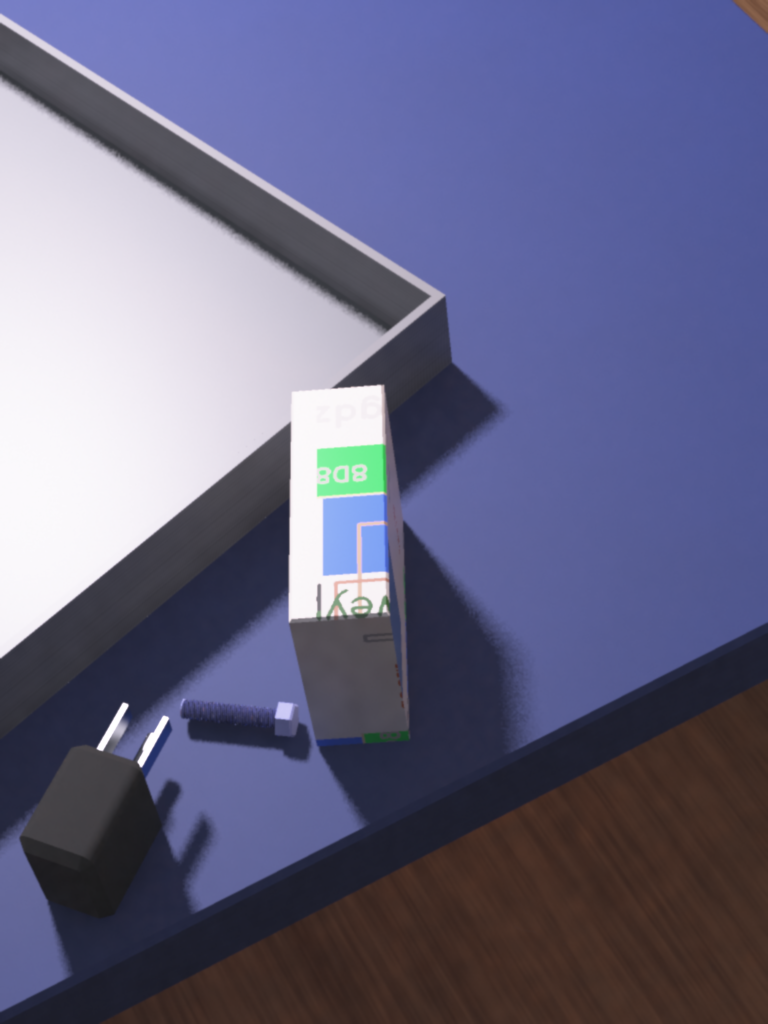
Compute the depth of the box at (348, 567) in camera coordinates. Answer in a sentence.
=> I'd estimate 54.1 cm.
Can you tell me which is farther away, the spot at (366, 284) or the plug at (95, 822)? Answer in a sentence.
=> That's the spot at (366, 284).
What is the depth value of the spot at (371, 278)? Tell me briefly.
=> Looks like 66.5 cm.
Tell me the distance from the camera to the spot at (713, 391). Answer in a sentence.
=> The camera is 64.9 cm from the spot at (713, 391).
nearer the camera? the spot at (439, 856) or the spot at (315, 523)
Tell me briefly.
=> Looks like the spot at (315, 523).
Work out how far the bolt at (244, 715) is from the camera's viewpoint. Tell me briefly.
=> Maybe 58.2 cm.
